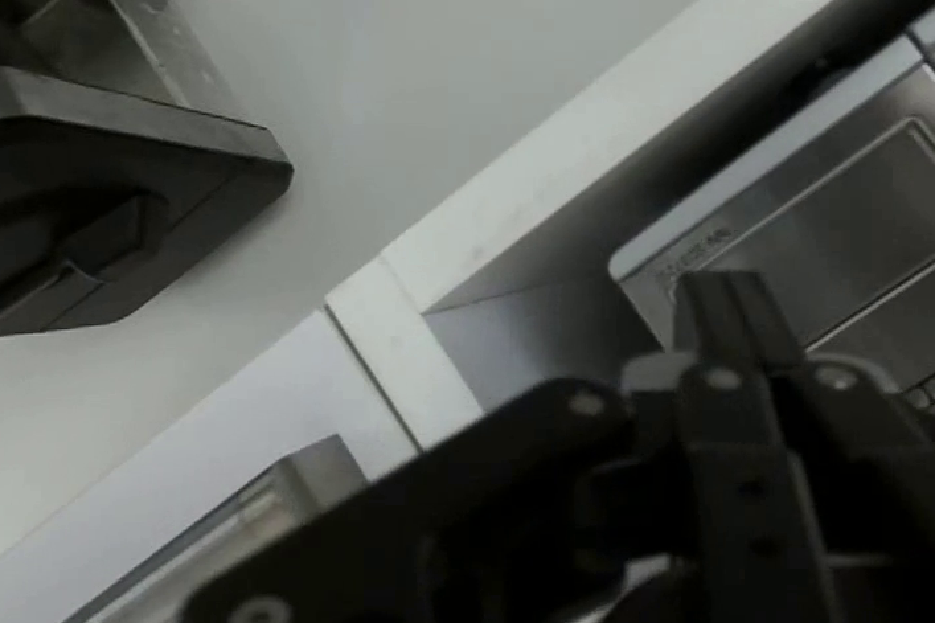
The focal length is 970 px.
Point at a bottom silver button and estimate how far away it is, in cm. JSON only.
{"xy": [872, 208], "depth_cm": 22.2}
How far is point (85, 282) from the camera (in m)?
0.544
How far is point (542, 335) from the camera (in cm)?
29.7
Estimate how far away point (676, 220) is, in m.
0.234
